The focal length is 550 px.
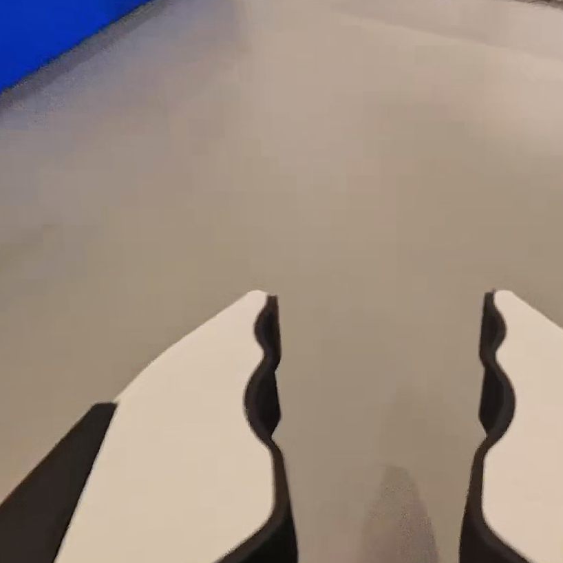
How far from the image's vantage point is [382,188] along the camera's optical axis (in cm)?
28.5

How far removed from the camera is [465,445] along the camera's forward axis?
0.605 ft

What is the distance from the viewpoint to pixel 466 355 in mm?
209

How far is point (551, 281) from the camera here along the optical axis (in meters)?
0.223

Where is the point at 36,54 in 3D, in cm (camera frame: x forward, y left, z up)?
(43.1, 15.4, 14.6)

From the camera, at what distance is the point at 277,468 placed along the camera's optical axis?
7.9cm

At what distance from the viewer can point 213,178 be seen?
1.046ft

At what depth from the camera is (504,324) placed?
0.105 metres

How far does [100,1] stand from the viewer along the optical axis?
1.477ft

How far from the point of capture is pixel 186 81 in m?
0.391
